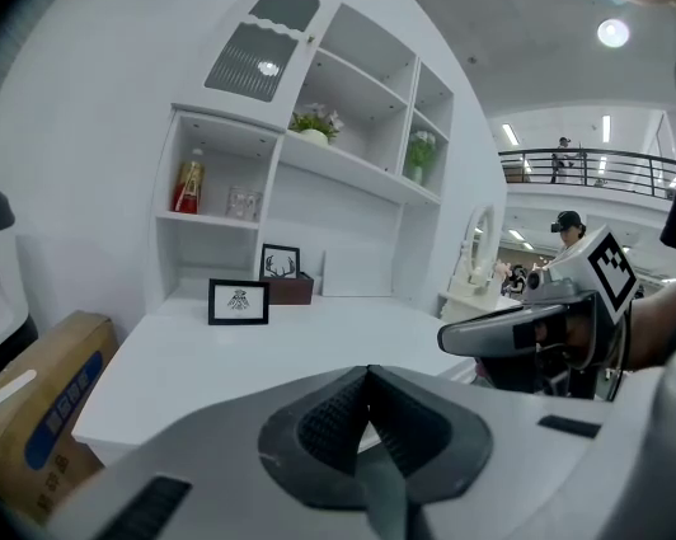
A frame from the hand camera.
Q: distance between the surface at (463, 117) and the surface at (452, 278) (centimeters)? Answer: approx. 123.3 centimeters
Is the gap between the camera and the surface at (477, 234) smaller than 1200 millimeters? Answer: no
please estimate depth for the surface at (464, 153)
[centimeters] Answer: approx. 106.4 centimeters
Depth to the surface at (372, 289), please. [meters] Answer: approx. 0.960 meters
